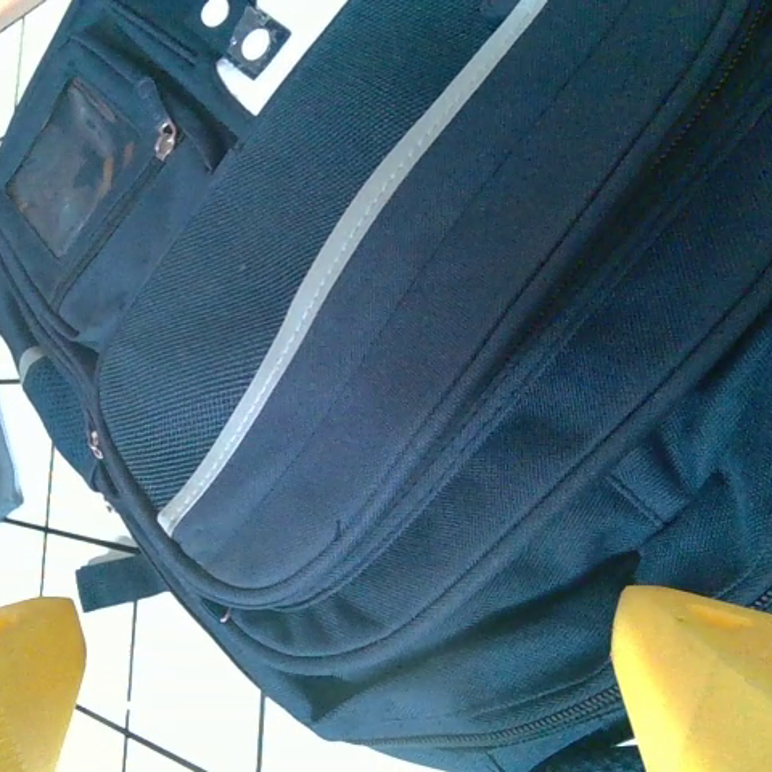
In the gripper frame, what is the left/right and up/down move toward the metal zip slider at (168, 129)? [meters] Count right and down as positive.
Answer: -0.08, -0.05
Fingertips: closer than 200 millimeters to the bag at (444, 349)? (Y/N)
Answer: Y
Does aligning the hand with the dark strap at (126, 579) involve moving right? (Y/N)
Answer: N
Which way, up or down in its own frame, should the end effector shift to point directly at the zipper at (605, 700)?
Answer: down
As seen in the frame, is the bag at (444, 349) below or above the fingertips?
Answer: above
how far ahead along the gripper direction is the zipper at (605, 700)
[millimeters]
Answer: 39
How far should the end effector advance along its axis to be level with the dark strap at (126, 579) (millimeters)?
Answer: 202
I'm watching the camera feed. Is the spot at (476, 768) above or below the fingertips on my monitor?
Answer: below
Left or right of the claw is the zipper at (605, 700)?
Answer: right
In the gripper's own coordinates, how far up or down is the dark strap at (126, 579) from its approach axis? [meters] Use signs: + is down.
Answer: 0.18
